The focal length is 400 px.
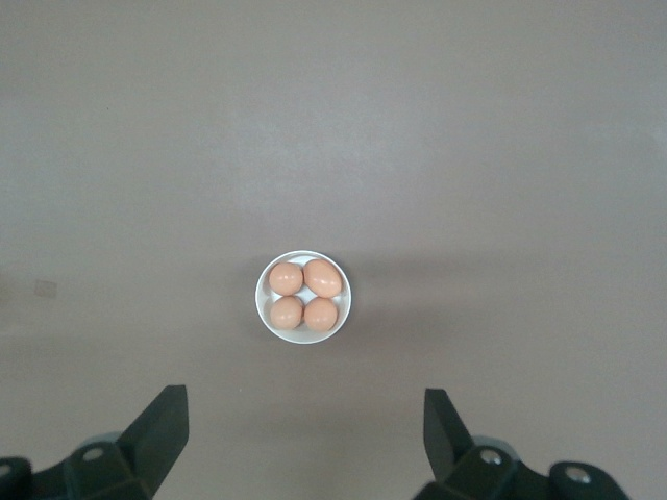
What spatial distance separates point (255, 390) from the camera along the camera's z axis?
56.6 cm

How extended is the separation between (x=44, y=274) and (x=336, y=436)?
0.465 metres

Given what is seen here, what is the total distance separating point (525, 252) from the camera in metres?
0.536

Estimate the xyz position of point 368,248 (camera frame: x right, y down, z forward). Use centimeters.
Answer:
(4.3, -0.4, 53.8)

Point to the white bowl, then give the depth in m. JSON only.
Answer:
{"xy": [303, 297], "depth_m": 0.527}

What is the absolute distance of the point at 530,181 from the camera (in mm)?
524

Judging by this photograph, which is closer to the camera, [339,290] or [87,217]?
[339,290]

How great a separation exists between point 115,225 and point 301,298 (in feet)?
0.887

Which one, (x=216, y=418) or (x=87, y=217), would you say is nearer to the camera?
(x=87, y=217)

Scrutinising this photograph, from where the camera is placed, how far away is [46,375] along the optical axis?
0.567 meters

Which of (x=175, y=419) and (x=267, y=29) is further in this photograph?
(x=267, y=29)

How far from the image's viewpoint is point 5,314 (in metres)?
0.557

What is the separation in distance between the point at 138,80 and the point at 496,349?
595mm

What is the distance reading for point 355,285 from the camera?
0.545m

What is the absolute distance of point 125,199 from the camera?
21.04 inches

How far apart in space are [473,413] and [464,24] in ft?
1.699

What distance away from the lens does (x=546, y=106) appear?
1.677 feet

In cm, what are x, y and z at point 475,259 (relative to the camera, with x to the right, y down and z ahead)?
(18.6, 1.1, 53.8)
